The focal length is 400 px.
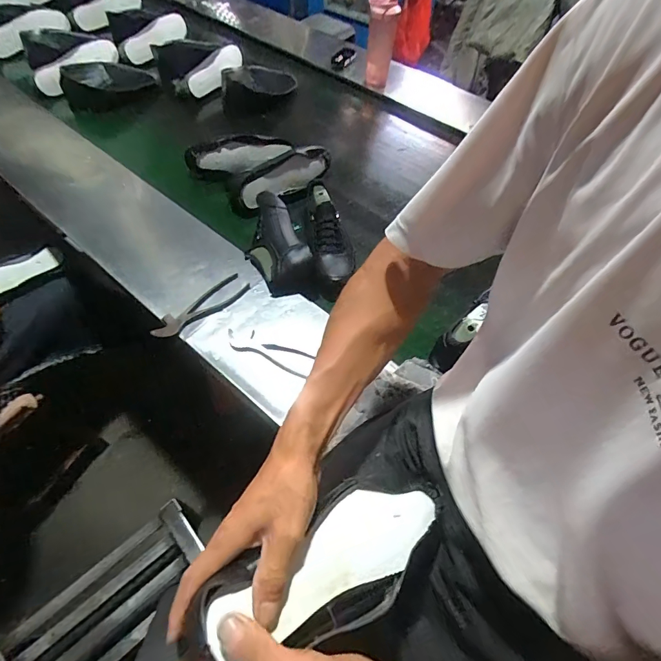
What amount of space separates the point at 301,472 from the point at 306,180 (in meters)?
0.828

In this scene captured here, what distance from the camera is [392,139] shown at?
1.226 meters

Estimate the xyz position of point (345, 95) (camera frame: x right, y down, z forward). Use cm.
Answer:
(5.4, -83.9, 142.9)

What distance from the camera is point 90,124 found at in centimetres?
131.9

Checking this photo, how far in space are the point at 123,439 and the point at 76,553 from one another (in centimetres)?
32.8

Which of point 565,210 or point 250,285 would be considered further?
point 250,285

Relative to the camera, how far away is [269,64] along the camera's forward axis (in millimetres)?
1298

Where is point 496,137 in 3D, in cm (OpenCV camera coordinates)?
(12.0, -14.0, 29.1)

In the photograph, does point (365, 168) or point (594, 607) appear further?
point (365, 168)

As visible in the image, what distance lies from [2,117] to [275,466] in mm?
1309

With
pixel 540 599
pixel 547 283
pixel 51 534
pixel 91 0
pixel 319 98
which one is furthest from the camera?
pixel 91 0

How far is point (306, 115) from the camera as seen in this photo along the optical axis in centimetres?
141.4

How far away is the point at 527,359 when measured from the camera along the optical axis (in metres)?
0.291

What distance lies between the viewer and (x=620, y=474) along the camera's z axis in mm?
246

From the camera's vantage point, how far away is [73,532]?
1163 millimetres

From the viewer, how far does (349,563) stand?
1.177 ft

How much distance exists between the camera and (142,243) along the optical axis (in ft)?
2.837

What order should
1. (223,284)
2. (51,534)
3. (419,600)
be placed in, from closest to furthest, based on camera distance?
(419,600), (223,284), (51,534)

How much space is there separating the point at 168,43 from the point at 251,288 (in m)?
1.138

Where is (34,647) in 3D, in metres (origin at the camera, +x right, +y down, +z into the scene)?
(-0.622, 0.666, 0.842)

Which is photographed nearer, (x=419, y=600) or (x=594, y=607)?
(x=594, y=607)

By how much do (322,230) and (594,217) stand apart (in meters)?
0.652

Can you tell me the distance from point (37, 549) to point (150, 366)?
22.37 inches
